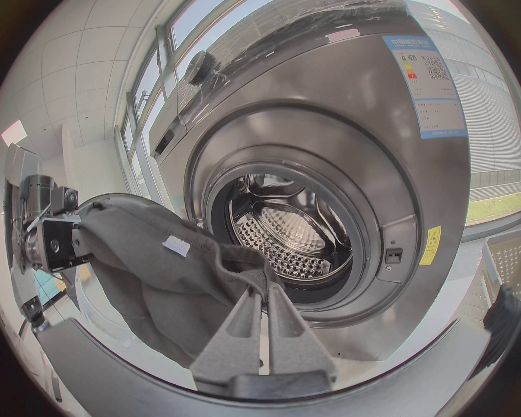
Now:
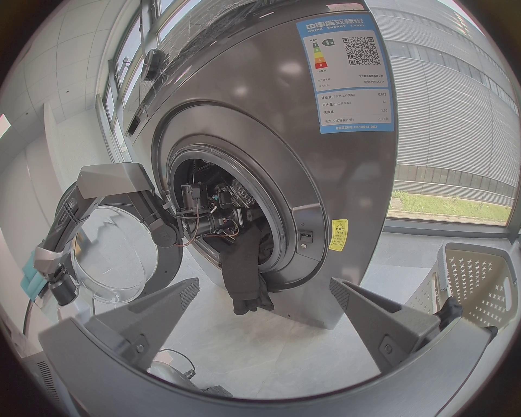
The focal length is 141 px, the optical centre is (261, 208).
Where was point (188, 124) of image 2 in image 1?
[247, 133]
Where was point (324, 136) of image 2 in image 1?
[425, 142]
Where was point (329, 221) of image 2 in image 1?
[424, 232]
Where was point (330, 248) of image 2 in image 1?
[420, 263]
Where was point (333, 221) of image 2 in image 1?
[429, 231]
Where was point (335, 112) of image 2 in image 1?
[430, 118]
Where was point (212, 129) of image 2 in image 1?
[285, 136]
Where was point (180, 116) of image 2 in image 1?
[236, 124]
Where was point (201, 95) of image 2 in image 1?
[274, 95]
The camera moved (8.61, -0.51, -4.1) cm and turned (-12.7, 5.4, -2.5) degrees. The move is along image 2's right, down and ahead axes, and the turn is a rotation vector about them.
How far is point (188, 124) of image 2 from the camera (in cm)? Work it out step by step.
Same point in image 1: (247, 133)
Lens distortion: too large to triangulate
Depth by eye ≈ 18.7 cm
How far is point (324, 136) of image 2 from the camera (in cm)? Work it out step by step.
Same point in image 1: (425, 142)
Lens distortion: too large to triangulate
Depth by eye ≈ 11.4 cm
